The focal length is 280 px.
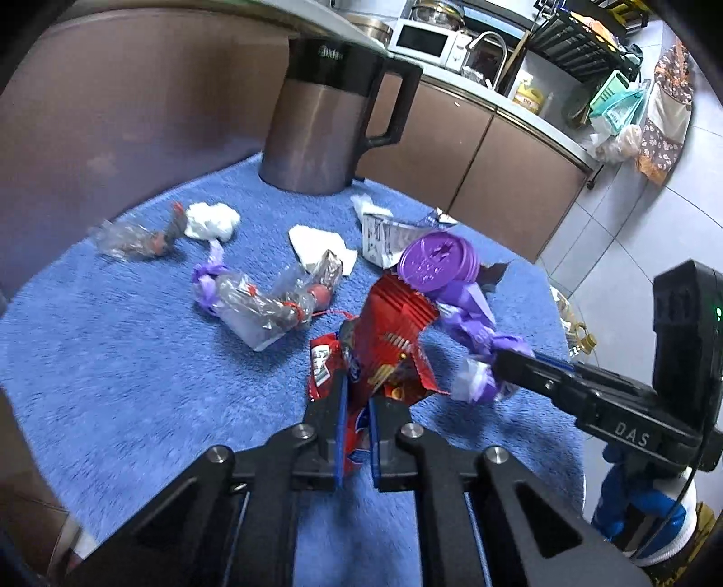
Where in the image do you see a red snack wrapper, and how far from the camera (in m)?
(389, 334), 0.098 m

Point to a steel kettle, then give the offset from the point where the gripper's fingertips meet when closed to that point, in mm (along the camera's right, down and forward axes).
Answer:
(326, 118), offset (-42, -282, 178)

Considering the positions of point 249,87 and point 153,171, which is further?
point 249,87

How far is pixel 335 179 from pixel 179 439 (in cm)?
37.9

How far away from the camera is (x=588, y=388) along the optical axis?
0.092m

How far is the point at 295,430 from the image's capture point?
78 mm

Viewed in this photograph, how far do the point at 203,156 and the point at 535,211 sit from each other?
1116 mm

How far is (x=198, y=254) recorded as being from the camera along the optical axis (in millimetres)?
235

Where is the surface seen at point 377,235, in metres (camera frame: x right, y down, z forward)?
(0.020, -0.070, 0.277)

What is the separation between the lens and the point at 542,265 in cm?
96.4

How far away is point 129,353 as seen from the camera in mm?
148

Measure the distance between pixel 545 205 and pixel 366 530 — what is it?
1180 millimetres

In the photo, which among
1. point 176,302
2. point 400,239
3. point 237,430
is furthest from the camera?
point 400,239

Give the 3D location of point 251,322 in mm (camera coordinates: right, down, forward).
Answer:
(-71, 13, 175)

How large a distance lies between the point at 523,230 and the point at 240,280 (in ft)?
3.753

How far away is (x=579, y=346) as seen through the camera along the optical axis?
60.3 centimetres

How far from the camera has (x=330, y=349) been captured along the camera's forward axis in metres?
0.127

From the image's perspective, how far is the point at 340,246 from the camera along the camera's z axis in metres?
0.294

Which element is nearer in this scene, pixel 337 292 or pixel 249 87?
pixel 337 292

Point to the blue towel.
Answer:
[113,361]
